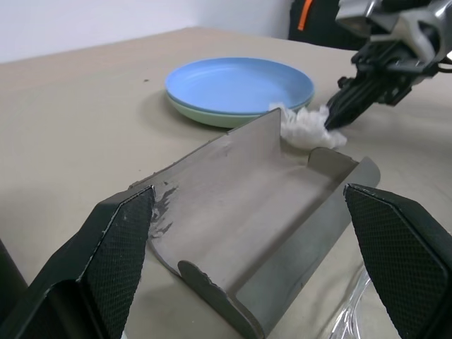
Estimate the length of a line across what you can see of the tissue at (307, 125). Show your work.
Actual span ≈ 4.2 cm
Opposite edges: (306, 150), (309, 110)
Span in pixels = √((309 − 306)² + (150 − 110)²) = 40 px
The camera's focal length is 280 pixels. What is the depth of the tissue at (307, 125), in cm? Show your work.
Depth = focal length × actual span / span in pixels = 280 × 4.2 / 40 = 29.4 cm
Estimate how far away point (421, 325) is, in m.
0.063
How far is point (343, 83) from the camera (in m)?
0.298
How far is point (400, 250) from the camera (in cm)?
7.0
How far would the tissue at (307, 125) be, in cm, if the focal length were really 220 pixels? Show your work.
Depth = focal length × actual span / span in pixels = 220 × 4.2 / 40 = 23.1 cm
